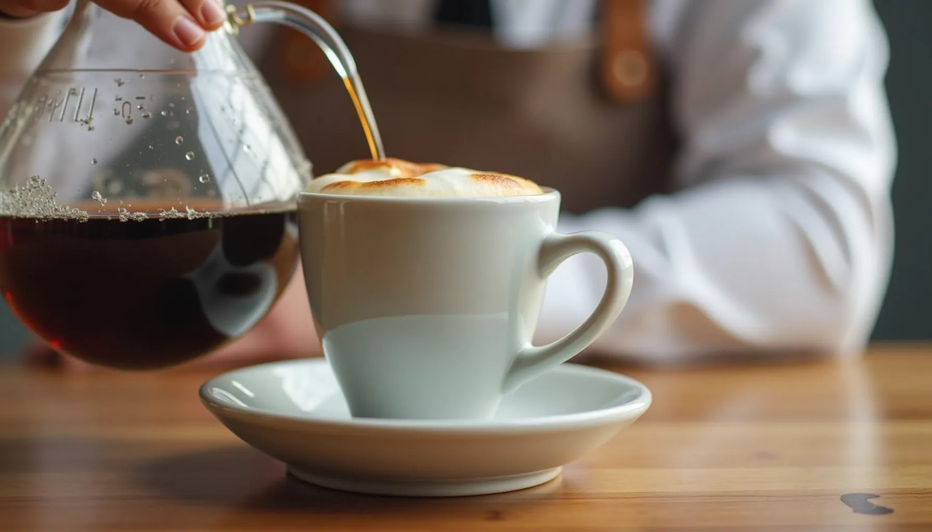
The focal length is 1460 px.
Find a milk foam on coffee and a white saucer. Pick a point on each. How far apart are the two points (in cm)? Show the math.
Milk foam on coffee: pixel (418, 182), depth ~ 49.4 cm
White saucer: pixel (419, 444), depth ~ 45.9 cm
Offset in the image plane ~ 8.5 cm
Depth offset = 49.4 - 45.9 = 3.5 cm
Total distance = sqrt(offset in the image plane**2 + depth offset**2) = sqrt(8.5**2 + 3.5**2) = 9.2 cm
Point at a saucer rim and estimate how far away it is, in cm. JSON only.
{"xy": [440, 424], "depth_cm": 46.0}
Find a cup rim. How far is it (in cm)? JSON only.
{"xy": [445, 201], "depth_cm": 48.6}
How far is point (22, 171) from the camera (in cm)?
53.1
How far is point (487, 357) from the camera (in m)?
0.514
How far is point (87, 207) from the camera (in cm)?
51.4
